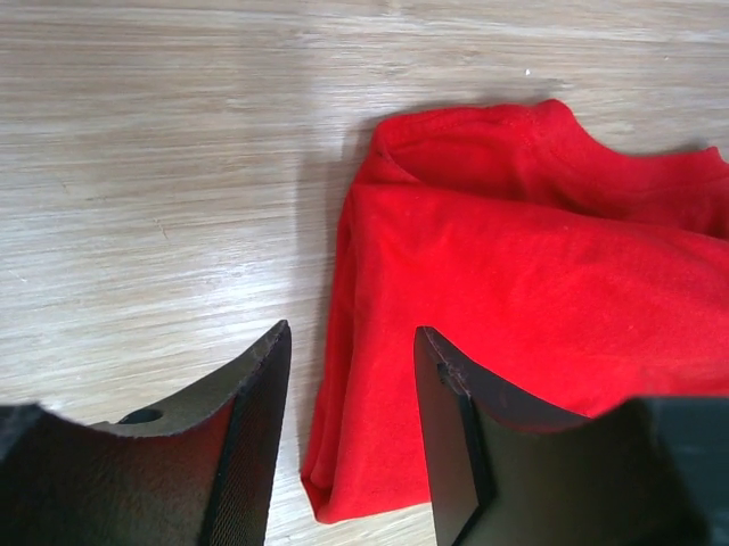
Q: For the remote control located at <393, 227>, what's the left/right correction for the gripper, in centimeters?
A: The camera can't see the remote control from here.
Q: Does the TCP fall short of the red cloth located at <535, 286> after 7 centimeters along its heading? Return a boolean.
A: false
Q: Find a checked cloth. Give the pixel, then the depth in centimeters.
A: No checked cloth in view, so I can't say.
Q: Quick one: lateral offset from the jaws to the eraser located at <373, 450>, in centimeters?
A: There isn't an eraser in this view.
